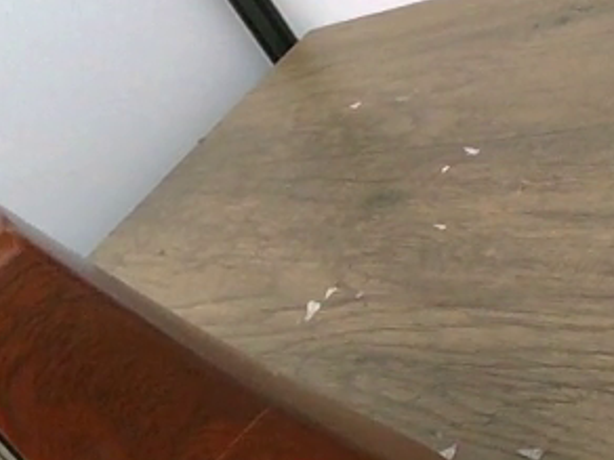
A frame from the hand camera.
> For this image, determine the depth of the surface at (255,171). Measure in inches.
27.2 inches or so.
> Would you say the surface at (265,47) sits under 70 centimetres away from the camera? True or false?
false
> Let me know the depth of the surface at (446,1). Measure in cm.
It's about 73.9 centimetres away.
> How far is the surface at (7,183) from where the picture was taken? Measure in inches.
It's roughly 31.2 inches from the lens.
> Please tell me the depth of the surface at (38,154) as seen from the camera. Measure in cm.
81.0 centimetres.
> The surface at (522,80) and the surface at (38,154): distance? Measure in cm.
That's roughly 47.3 centimetres.
